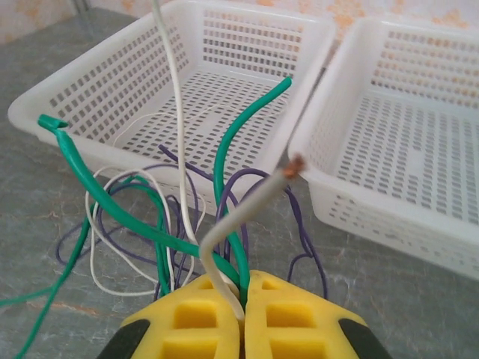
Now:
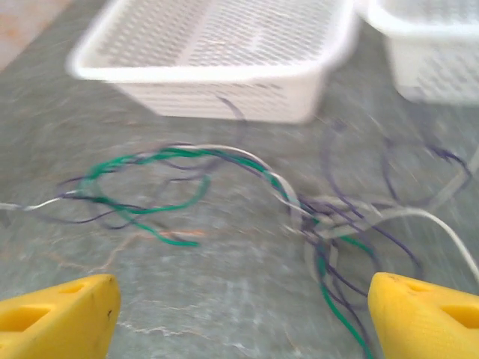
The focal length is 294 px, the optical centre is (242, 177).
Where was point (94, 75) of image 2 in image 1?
[29, 129]
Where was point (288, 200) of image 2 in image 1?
hidden
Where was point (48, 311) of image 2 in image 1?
on the gripper
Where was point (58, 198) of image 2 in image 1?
out of view
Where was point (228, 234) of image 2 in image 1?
[124, 319]
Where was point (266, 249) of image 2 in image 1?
hidden
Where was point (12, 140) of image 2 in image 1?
out of view
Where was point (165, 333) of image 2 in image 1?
out of view
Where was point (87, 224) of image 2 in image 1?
out of view
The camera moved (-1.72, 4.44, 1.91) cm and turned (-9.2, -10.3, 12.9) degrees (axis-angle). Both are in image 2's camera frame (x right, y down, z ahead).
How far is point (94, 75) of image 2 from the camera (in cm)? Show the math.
Match in image 1: (29, 129)
Lens distortion: small
With the camera's turn undone = (29, 129) rotated by (9.2, 10.3, -12.9) degrees = (87, 127)
Shift in y = 127 - 75 = 52 px
Pixels from centre = 127 - 177 = -50 px
Depth = (focal length × move down - pixels from centre × move ahead) / shift = (294 × 4.44 - (-50) × 1.91) / 52 = (1305.36 - (-95.5)) / 52 = 1400.86 / 52 = 26.9 cm
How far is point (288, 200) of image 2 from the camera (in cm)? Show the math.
Match in image 1: hidden, so can't triangulate
Estimated depth ≈ 26.4 cm
